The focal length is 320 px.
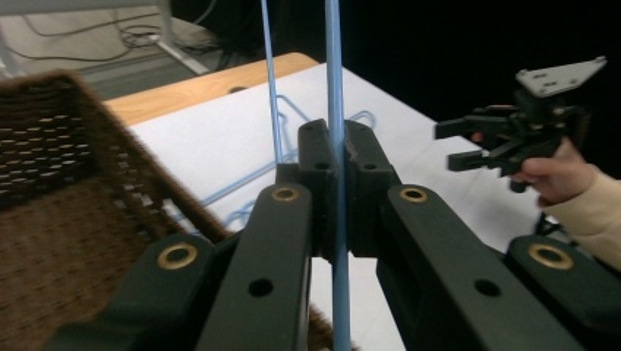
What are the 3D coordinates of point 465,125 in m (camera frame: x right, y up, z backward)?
(0.205, 0.067, -0.419)

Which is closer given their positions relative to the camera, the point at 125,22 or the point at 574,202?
the point at 574,202

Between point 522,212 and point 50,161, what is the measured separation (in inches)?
24.50

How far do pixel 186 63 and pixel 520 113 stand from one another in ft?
5.853

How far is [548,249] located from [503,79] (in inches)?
46.19

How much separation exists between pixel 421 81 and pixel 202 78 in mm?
856

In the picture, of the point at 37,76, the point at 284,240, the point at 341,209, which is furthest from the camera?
the point at 37,76

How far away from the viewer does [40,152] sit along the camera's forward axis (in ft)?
1.027

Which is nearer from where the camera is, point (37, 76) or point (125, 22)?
point (37, 76)

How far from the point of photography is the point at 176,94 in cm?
53.9

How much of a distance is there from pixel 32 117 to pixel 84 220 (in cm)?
10.5

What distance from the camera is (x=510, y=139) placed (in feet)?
1.271

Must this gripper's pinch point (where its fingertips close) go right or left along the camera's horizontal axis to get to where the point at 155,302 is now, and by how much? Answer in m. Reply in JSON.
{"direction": "left", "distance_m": 0.030}

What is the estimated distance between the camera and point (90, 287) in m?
0.271

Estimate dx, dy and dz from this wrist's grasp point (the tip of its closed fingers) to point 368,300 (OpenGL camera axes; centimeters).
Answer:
(5.5, -13.4, -22.0)

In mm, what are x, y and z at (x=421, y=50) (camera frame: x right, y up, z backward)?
(393, 447, -1126)

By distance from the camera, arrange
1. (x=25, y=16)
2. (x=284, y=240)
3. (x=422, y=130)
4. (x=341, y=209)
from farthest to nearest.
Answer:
(x=25, y=16)
(x=422, y=130)
(x=341, y=209)
(x=284, y=240)

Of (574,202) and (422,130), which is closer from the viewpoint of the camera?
(574,202)

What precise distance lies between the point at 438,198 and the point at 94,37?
224.0cm

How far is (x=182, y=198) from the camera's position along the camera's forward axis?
23.5 cm

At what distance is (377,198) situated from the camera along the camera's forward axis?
88 millimetres

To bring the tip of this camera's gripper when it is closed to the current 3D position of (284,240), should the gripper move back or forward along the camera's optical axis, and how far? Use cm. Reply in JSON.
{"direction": "back", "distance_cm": 4.4}

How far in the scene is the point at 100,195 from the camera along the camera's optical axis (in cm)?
33.6

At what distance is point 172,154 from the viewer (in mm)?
411

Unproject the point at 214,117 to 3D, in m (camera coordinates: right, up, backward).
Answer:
(-0.147, 0.089, -0.486)

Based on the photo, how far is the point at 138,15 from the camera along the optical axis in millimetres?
2061

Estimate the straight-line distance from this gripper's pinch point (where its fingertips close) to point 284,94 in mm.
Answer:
499
